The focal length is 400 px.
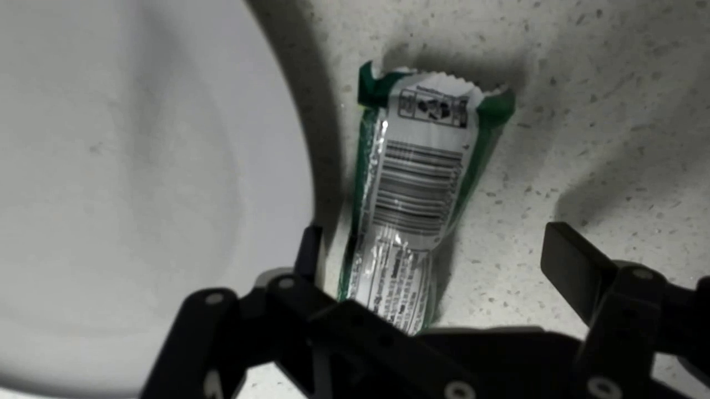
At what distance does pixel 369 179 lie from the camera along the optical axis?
0.138 metres

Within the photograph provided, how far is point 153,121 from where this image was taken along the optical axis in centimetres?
15.5

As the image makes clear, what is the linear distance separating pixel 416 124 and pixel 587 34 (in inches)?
2.54

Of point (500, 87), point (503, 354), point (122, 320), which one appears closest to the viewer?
point (503, 354)

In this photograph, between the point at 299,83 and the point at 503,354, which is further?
the point at 299,83

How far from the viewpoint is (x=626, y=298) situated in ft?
0.314

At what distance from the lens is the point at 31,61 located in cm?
14.8

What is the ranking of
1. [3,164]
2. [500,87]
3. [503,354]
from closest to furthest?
[503,354], [500,87], [3,164]

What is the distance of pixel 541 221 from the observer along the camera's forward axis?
16.8 centimetres

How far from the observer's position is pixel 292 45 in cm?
14.1

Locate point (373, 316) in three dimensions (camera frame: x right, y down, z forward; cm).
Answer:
(0.3, 2.7, 9.1)

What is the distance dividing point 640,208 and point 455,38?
0.101 metres

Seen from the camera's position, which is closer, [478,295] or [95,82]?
[95,82]

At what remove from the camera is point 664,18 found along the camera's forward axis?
0.424ft

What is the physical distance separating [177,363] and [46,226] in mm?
145

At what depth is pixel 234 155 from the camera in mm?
158

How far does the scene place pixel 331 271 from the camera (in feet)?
0.614

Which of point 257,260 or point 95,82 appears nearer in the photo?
point 95,82

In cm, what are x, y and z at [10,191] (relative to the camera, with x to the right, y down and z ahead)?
(-15.0, -0.1, 17.5)

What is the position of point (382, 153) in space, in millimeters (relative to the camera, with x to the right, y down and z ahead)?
(8, -14, 133)

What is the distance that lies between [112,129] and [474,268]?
0.526ft

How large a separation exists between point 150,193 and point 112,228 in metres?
0.029

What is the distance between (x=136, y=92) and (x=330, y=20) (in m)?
0.077
